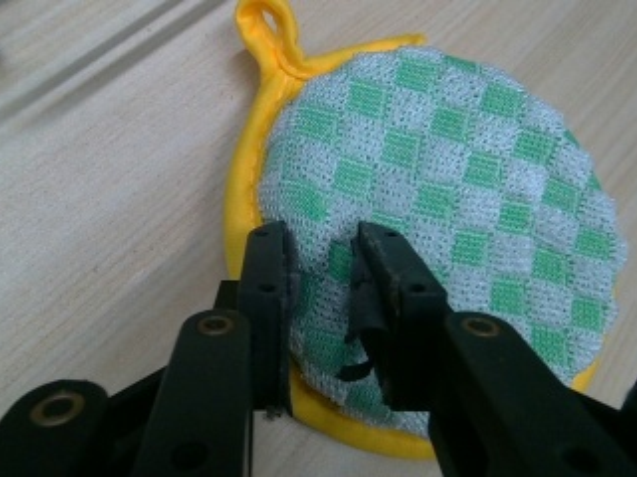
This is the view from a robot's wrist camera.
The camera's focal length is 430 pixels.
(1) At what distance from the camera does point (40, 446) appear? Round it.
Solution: About 5 cm.
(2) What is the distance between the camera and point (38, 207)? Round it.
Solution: Close to 11 cm.
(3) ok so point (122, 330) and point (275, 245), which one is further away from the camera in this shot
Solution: The more distant is point (122, 330).
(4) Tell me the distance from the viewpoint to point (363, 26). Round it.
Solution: Roughly 16 cm.
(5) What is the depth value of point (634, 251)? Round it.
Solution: The camera is 17 cm from point (634, 251).
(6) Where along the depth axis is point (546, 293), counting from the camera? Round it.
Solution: Its depth is about 12 cm.
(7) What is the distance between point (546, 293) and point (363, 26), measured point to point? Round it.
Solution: Roughly 11 cm in a straight line.
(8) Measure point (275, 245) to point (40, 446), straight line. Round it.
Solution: Best guess: 5 cm.
